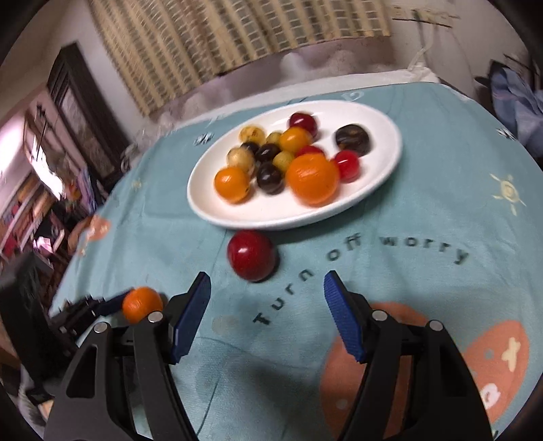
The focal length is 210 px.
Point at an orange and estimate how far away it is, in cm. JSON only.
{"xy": [312, 176], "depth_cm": 16.2}
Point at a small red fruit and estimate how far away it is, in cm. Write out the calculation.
Position in the image: (251, 253)
Edge pixels: (228, 244), (274, 267)
Apparent size = √((274 − 228)² + (267 − 244)²) = 51 px
Physical size ≈ 3.9 cm
Depth = focal length × physical size / apparent size = 210 × 3.9 / 51 = 16.1 cm
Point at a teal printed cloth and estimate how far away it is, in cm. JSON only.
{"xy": [445, 242], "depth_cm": 11.3}
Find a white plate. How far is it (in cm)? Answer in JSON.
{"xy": [280, 212], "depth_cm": 19.7}
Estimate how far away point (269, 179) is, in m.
0.204
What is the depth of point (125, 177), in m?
0.509
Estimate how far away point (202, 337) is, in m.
0.144
